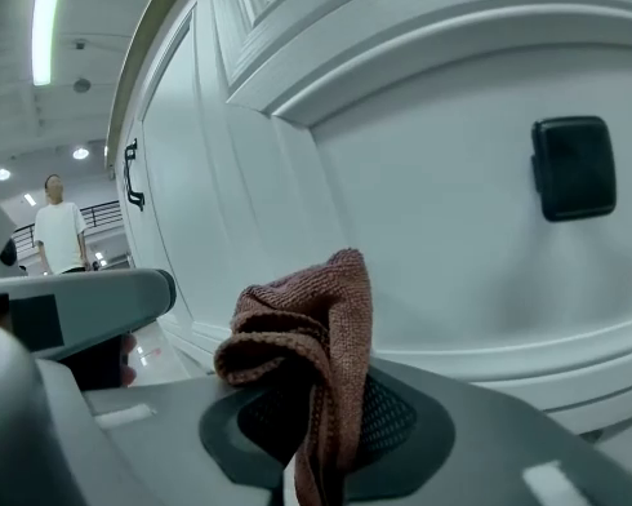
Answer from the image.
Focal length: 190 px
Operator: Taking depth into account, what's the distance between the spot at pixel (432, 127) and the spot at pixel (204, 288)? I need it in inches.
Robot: 9.4 in
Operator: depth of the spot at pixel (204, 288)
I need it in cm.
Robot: 20.5 cm
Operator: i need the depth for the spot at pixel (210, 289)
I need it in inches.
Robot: 7.7 in
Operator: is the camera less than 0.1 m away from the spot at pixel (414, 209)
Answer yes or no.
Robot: Yes
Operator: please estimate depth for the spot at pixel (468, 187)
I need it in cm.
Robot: 5.7 cm
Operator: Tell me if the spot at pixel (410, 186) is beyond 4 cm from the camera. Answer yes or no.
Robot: Yes
